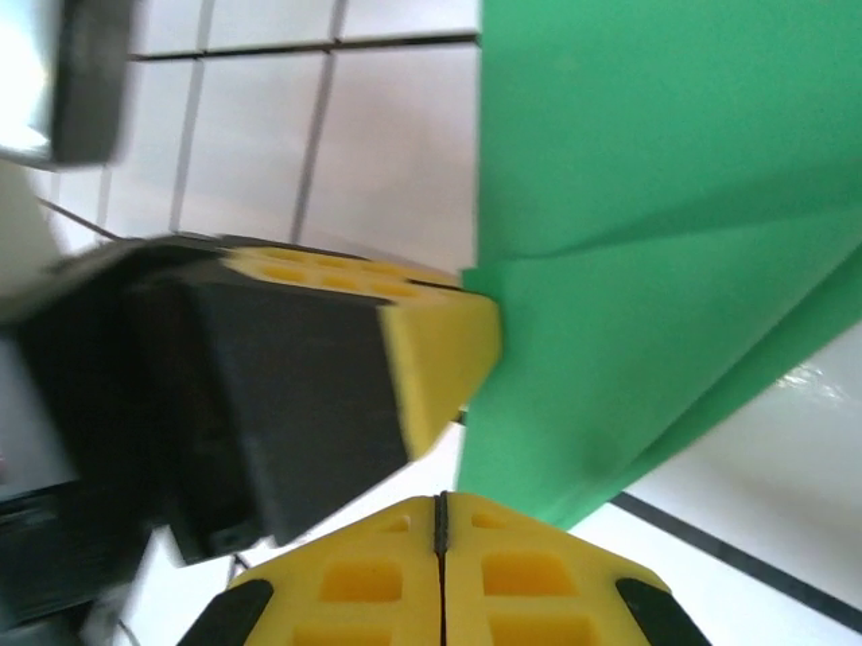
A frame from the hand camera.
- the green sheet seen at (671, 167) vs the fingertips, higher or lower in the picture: higher
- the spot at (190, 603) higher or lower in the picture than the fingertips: lower
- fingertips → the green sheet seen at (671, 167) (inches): 3.4
